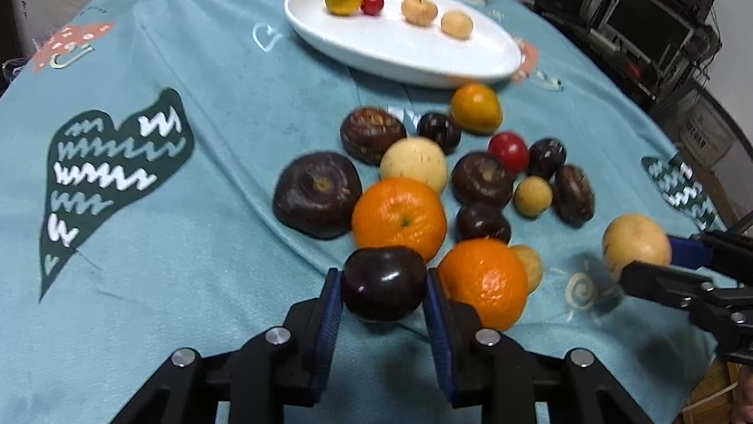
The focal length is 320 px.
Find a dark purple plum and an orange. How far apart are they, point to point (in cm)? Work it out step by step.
Dark purple plum: at (384, 284), depth ≈ 10.6 cm
Orange: at (484, 284), depth ≈ 11.8 cm
Gap across the image ≈ 4.0 cm
Depth gap = 11.8 - 10.6 = 1.2 cm
Distance = √(gap across the image² + depth gap²) = √(4.0² + 1.2²) = 4.2 cm
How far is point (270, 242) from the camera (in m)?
0.15
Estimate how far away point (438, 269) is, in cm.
13.1
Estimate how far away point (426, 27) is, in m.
0.35
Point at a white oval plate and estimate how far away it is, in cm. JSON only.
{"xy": [407, 48], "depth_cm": 29.9}
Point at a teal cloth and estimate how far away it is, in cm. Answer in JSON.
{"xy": [200, 177], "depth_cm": 16.5}
